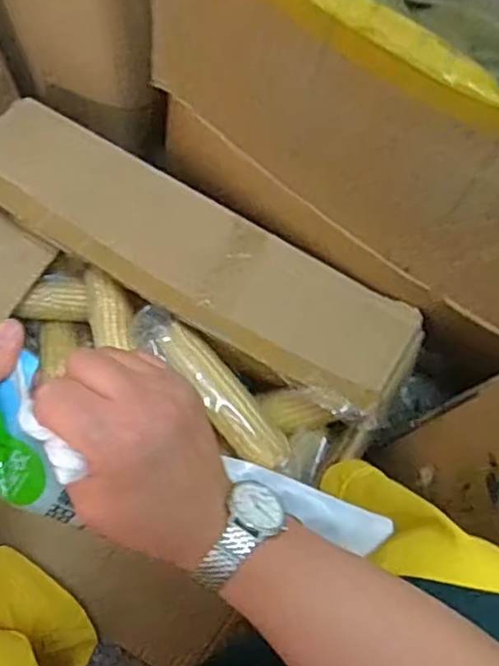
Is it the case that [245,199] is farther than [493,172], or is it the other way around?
[245,199]

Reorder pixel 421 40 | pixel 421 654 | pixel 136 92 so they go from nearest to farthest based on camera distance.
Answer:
pixel 421 654, pixel 421 40, pixel 136 92

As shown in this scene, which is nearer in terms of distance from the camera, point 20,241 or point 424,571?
point 424,571

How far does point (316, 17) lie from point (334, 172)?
136mm

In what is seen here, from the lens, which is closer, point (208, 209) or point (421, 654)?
point (421, 654)

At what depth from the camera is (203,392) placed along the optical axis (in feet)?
2.209

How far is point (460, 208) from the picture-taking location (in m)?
0.599

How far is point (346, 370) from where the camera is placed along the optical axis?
713mm

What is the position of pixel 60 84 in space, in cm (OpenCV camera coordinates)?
(-26.0, -32.9, 90.1)

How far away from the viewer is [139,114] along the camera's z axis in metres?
0.875

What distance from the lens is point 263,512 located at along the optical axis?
302 millimetres

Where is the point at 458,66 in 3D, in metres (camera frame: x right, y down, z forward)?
(0.145, -0.184, 0.512)

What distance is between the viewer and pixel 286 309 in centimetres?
73.1

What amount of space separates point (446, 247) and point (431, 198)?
63 millimetres

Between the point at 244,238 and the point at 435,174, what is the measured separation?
22.9 centimetres

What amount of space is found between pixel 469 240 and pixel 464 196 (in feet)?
0.186

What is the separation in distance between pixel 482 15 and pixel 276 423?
0.521m

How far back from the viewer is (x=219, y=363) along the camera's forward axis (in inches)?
27.27

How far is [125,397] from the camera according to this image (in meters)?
0.271

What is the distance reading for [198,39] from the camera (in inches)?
24.91

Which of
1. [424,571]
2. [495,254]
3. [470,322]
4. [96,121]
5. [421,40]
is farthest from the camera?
[96,121]

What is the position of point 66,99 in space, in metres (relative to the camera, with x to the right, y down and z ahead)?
(-0.242, -0.297, 0.864)

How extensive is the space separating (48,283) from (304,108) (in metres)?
0.342
